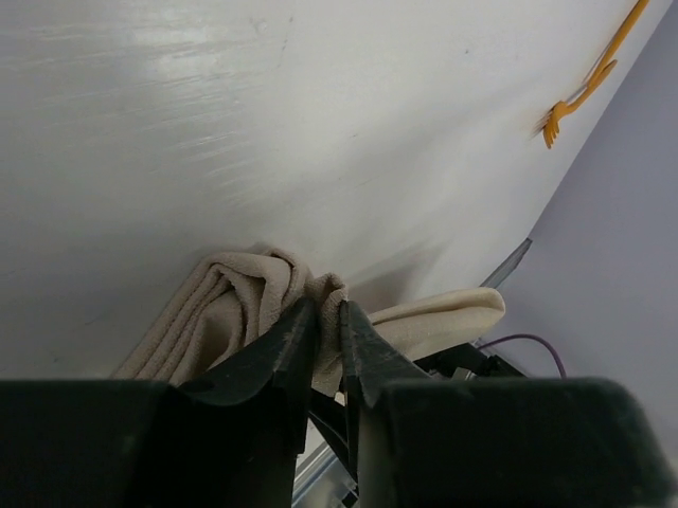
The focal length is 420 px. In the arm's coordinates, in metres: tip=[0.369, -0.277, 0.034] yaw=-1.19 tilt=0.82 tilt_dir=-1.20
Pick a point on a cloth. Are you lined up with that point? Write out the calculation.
Cloth: pixel (236, 293)
Spot straight below the gripper: (285, 272)
Offset right in the picture: about -0.025 m
Offset up in the picture: about 0.021 m, ignoring height (the point only appears below the landing spot because of the viewpoint)
Picture right, in the arm's axes = (cos(yaw), sin(yaw)) = (cos(-1.19), sin(-1.19)) = (0.372, -0.928)
Picture up, in the arm's axes = (-sin(yaw), cos(yaw)) = (0.928, 0.372)
Move = offset right * picture right + offset up * picture up = -0.025 * (0.372, -0.928) + 0.021 * (0.928, 0.372) = (0.010, 0.031) m
Target = tip + move = (0.369, -0.277) + (0.010, 0.031) = (0.379, -0.246) m
Length of the move = sqrt(0.010^2 + 0.031^2) = 0.033 m
Lined up (within 0.02 m)? 0.033 >= 0.02, so no
